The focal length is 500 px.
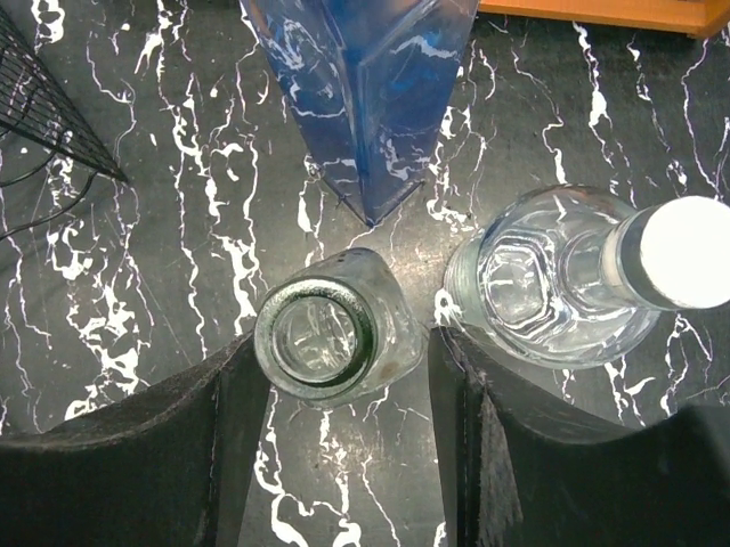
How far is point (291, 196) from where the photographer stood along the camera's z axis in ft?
1.25

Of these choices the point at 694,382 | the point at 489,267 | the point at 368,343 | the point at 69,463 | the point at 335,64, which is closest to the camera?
the point at 69,463

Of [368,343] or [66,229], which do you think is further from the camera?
[66,229]

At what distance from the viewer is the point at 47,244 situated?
1.262 ft

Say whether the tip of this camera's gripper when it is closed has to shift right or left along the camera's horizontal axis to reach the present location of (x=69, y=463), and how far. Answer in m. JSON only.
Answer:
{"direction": "left", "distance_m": 0.024}

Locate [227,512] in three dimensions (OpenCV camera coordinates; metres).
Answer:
(-0.027, 0.047, 0.097)

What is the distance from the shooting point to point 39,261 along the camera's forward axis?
1.260 ft

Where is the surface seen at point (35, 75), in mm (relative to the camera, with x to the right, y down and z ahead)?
(-259, -156, 394)

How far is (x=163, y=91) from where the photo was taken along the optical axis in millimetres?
391

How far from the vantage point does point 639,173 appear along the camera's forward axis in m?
0.37

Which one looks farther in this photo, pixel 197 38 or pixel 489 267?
pixel 197 38

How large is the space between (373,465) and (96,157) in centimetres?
31.4

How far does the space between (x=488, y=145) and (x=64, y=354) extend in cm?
36.1

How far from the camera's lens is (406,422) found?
1.198ft

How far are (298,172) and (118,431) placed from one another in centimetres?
32.9

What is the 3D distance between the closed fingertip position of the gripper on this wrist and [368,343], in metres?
0.03

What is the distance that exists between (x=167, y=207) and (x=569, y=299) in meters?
0.30

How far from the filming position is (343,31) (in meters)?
0.13

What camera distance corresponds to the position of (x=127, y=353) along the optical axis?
37.6cm

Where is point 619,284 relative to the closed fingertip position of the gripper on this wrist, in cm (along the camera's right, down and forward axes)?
(8.6, -1.6, 0.7)

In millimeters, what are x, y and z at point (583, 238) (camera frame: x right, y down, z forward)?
(86, -14, 193)

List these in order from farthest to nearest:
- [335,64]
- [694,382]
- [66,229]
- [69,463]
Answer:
[66,229] > [694,382] > [335,64] > [69,463]

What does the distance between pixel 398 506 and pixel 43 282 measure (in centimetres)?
31.8

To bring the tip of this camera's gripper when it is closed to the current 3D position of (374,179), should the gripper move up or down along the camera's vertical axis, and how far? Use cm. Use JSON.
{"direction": "up", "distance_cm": 6.8}

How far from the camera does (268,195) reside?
0.38m

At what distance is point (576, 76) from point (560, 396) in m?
0.25
